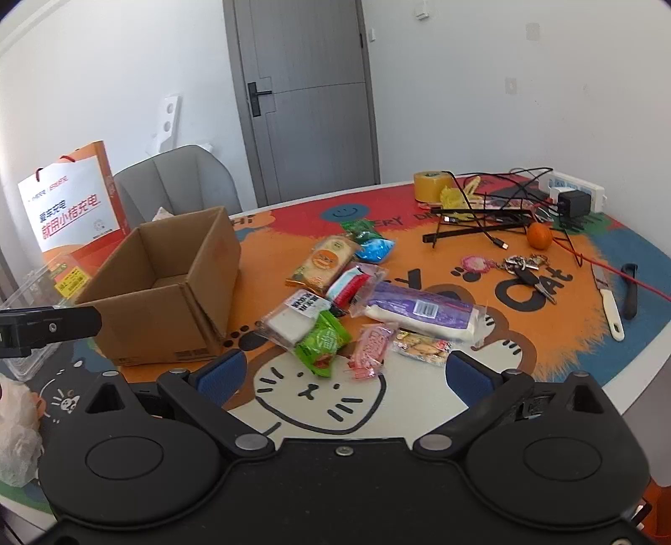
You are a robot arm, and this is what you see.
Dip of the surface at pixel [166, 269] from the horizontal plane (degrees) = 87°
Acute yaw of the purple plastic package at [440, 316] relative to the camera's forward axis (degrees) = 66°
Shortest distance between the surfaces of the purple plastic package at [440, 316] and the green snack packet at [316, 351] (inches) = 0.9 inches
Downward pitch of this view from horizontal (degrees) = 33°
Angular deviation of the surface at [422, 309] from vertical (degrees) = 67°
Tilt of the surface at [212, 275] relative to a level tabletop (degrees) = 85°
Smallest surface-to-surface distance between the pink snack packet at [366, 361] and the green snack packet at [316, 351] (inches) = 0.4 inches
